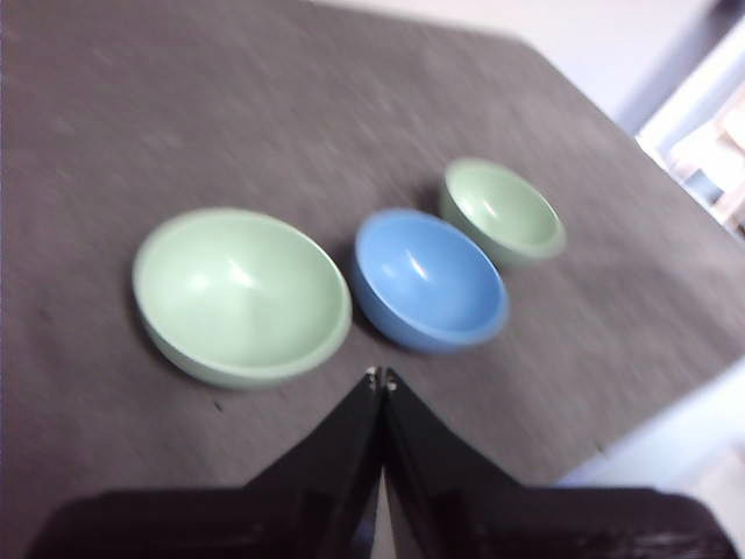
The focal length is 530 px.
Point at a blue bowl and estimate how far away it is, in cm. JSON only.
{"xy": [428, 280], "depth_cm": 49.6}
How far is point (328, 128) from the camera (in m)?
0.609
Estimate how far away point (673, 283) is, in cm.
71.3
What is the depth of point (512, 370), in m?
0.480
